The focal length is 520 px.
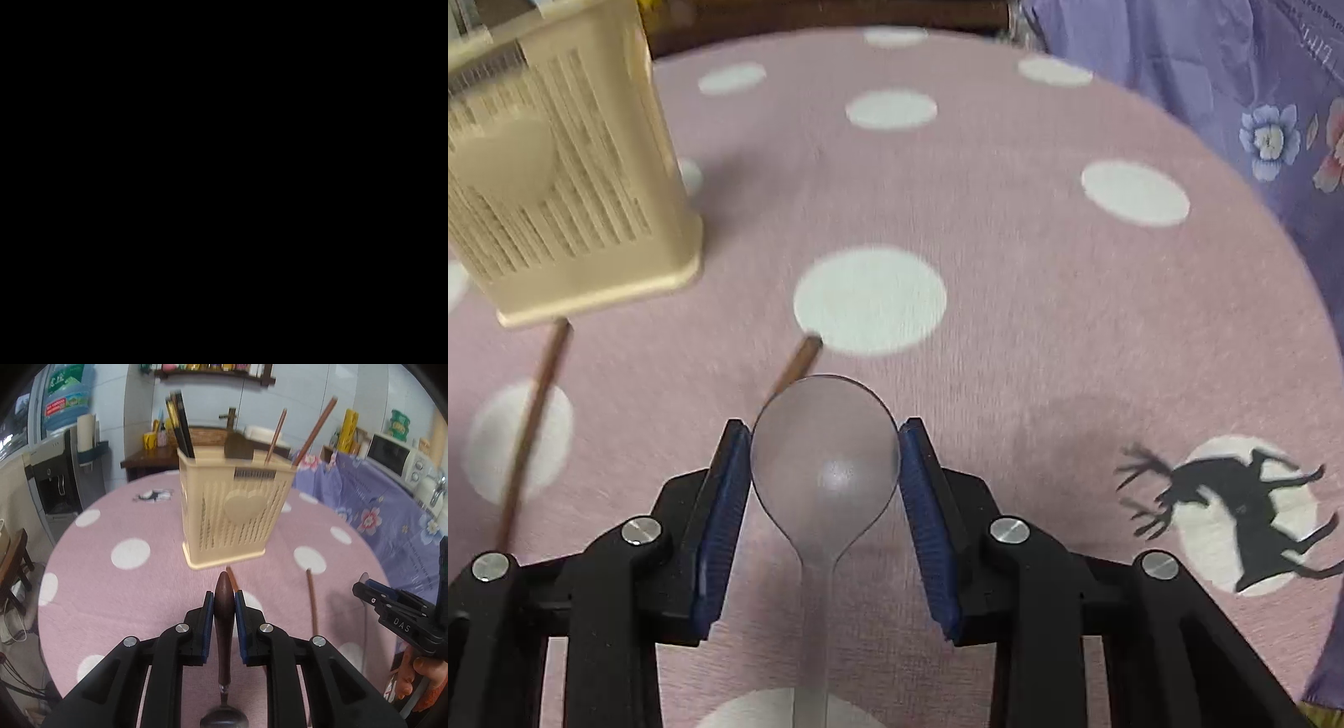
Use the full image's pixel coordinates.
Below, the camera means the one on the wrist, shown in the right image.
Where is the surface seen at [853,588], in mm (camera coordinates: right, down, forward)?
(-12, 74, 159)

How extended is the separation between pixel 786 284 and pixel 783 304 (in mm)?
12

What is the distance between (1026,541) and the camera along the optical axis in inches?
3.08

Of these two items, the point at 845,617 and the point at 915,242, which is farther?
the point at 915,242

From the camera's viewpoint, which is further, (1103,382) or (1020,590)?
(1103,382)

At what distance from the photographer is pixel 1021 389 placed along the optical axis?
20.4cm

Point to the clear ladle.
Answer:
[824, 461]

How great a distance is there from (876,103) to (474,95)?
29.6 centimetres

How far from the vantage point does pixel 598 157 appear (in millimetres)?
181

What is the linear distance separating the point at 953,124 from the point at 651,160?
0.728 feet

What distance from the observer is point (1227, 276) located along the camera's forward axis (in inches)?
9.23

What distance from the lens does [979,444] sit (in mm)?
190

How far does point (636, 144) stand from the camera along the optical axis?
0.609 ft

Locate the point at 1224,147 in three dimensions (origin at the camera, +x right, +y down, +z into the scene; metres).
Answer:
(0.478, -0.282, 0.577)

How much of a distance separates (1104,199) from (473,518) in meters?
0.371

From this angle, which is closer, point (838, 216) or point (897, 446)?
point (897, 446)

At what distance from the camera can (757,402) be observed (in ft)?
0.671

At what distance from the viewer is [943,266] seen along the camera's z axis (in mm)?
249
